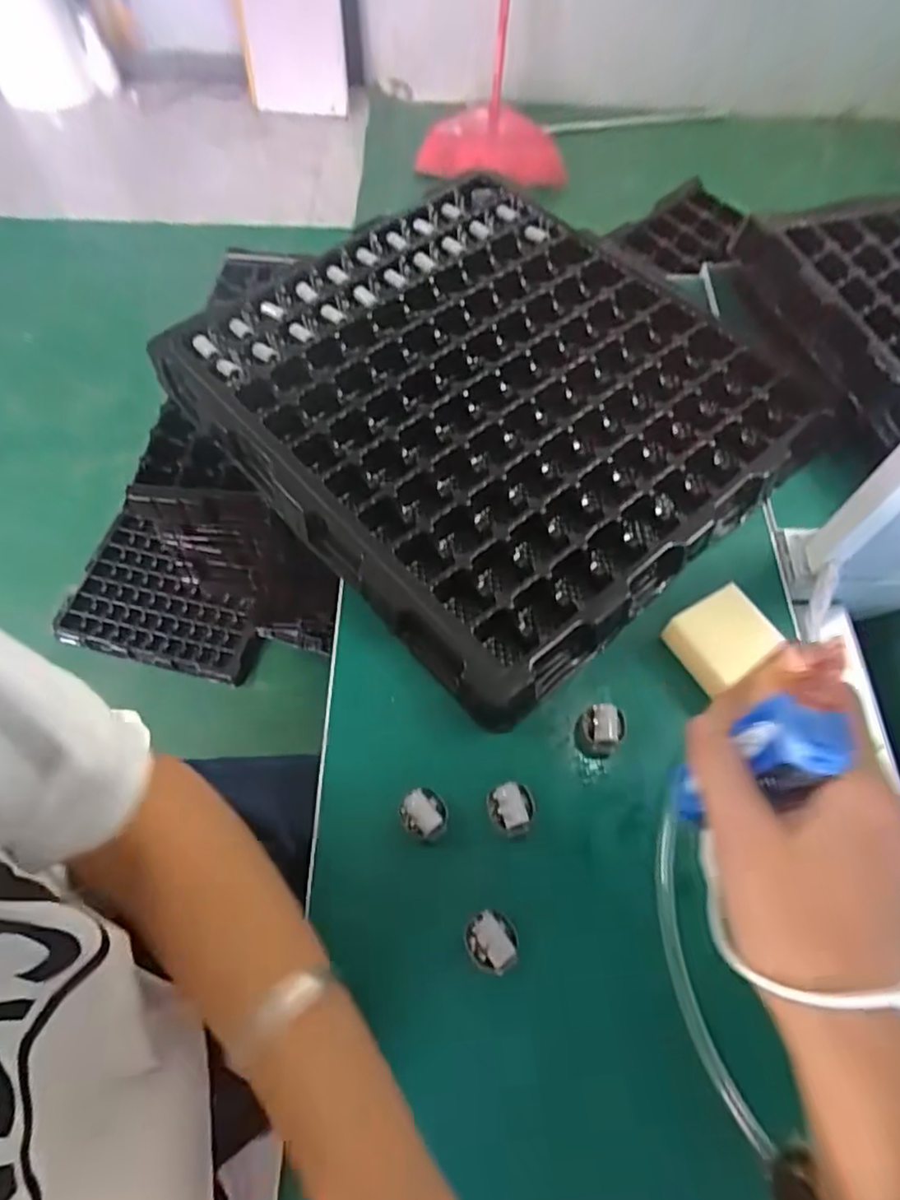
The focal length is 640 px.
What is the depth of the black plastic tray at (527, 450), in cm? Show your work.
Opposite edges: (177, 324), (533, 710)
Real size ≈ 38.1 cm
Size in pixels = √((533 − 177)² + (710 − 324)²) = 525 px
Distance from the camera = focal length × real size ÷ size in pixels = 640 × 38.1 ÷ 525 = 46.4 cm
